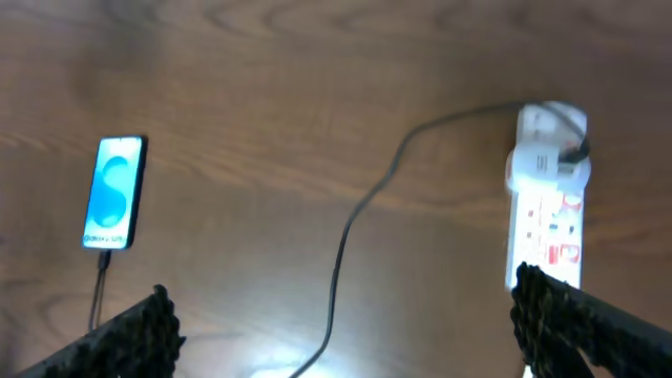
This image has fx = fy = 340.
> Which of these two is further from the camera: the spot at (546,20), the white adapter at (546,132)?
the spot at (546,20)
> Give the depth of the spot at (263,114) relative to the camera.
46.0 centimetres
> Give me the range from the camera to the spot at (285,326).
39.9 centimetres
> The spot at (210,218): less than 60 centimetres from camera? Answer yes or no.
yes
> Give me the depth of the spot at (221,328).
41.3 centimetres
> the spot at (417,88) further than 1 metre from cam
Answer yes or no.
no
